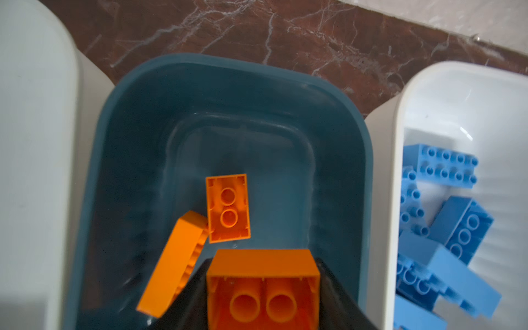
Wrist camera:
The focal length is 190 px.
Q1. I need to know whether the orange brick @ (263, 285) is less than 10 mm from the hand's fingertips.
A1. no

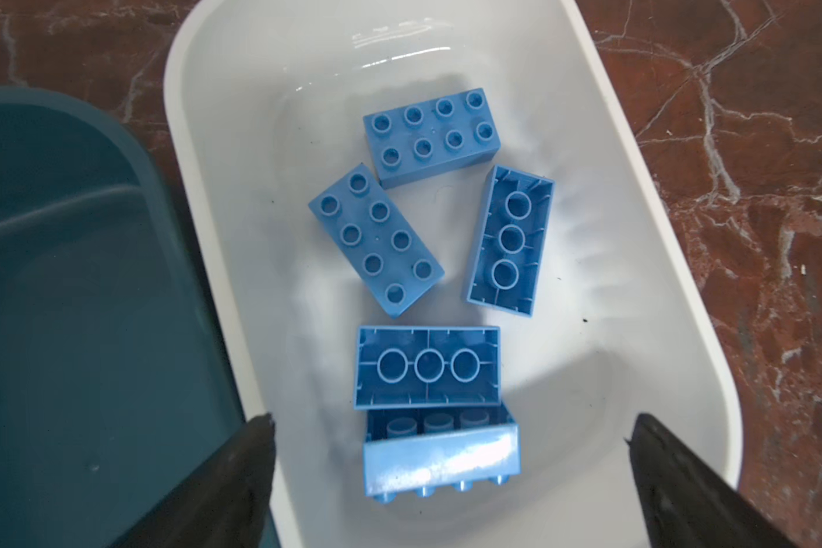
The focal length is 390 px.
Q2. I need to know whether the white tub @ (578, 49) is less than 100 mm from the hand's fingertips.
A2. no

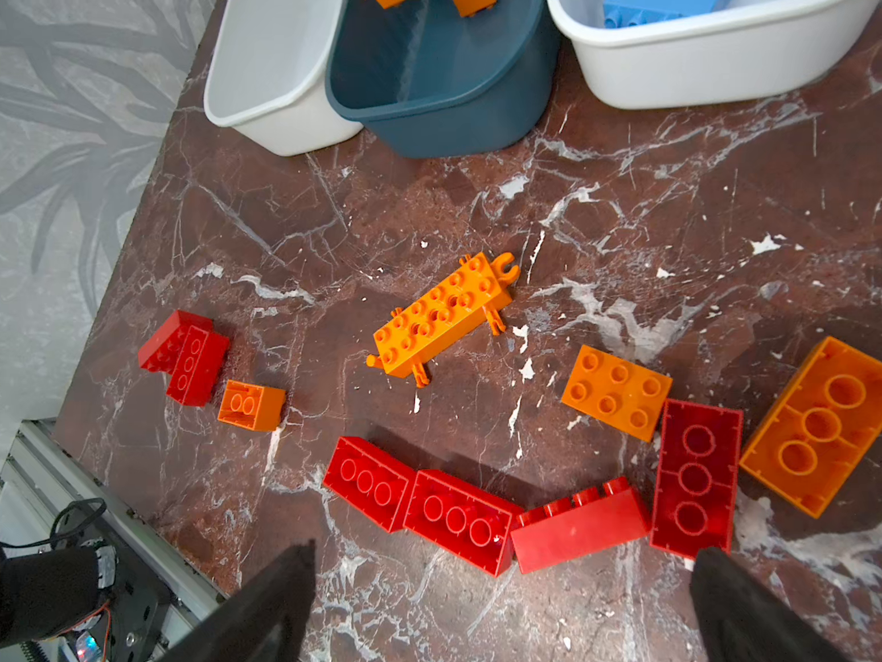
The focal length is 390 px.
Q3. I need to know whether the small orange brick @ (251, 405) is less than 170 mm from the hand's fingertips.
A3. no

